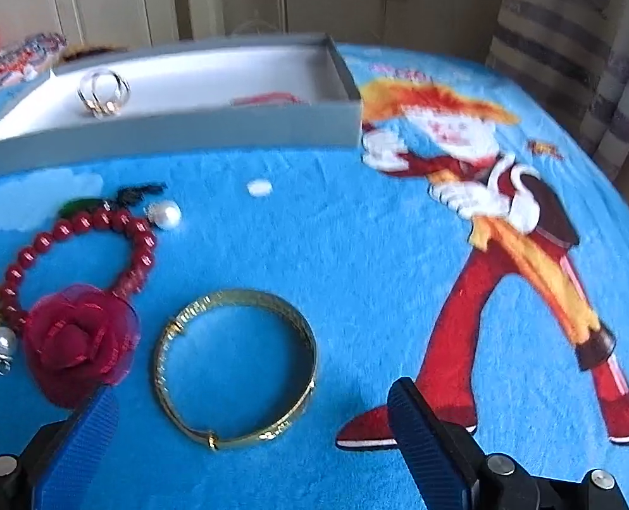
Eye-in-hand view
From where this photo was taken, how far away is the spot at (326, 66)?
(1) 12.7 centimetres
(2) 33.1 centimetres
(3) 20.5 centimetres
2
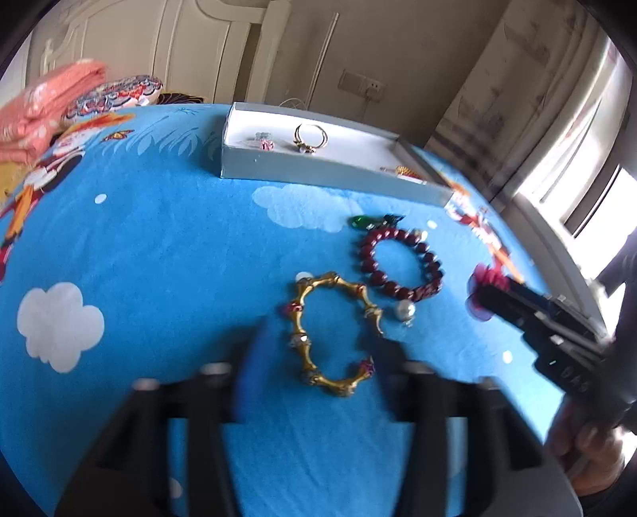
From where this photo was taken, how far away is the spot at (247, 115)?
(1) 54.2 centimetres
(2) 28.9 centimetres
2
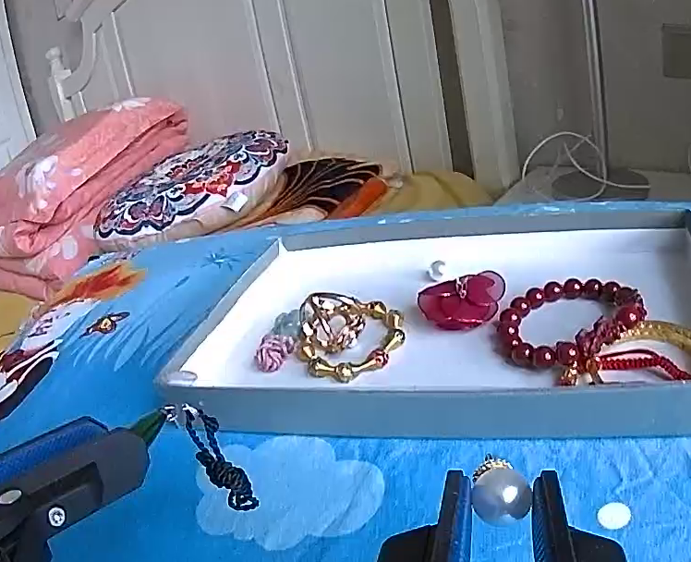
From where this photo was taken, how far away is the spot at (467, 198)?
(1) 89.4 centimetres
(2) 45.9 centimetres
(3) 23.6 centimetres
1
